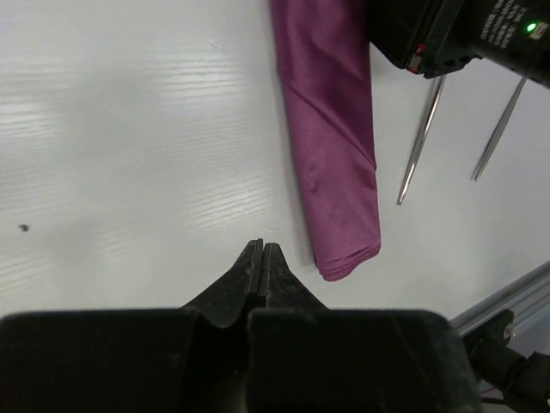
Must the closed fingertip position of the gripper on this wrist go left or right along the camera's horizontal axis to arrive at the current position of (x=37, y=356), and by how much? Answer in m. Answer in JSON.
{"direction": "left", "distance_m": 0.017}

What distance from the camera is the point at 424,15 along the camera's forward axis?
0.206 m

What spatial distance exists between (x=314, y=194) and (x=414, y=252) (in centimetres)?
18.8

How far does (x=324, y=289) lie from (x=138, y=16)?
0.915 ft

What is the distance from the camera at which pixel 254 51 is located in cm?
25.1

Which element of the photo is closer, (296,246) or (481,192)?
(296,246)

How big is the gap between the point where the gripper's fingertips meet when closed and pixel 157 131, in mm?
134

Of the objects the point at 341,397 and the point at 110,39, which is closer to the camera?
the point at 341,397

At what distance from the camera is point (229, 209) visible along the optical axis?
27.3 cm

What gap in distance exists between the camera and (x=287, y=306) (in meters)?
0.078

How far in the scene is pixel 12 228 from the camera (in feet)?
0.673

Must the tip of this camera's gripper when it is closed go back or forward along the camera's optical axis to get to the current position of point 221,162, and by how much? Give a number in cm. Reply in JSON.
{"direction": "forward", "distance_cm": 11.0}

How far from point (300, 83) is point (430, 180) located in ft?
0.702

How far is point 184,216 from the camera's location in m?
0.256

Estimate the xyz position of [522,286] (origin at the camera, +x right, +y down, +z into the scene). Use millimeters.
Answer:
(428, 132, 580)

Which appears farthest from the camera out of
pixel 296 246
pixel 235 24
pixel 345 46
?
pixel 296 246

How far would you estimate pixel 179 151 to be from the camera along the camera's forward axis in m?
0.243

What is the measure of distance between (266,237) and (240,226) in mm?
29

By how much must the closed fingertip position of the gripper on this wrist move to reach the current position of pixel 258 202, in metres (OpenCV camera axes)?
(-0.010, -0.024, 0.134)

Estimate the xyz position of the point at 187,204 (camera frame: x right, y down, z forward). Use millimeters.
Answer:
(-68, -5, 255)

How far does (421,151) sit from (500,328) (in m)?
0.395

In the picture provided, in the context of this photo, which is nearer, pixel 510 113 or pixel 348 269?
pixel 348 269

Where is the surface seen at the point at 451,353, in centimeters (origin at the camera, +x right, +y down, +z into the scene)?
(1.7, 1.4, 3.2)

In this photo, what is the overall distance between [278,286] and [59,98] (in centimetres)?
19.1

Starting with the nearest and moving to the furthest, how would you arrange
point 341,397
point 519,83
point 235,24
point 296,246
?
1. point 341,397
2. point 235,24
3. point 296,246
4. point 519,83

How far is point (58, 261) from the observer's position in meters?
0.222

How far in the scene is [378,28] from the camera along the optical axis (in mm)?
250
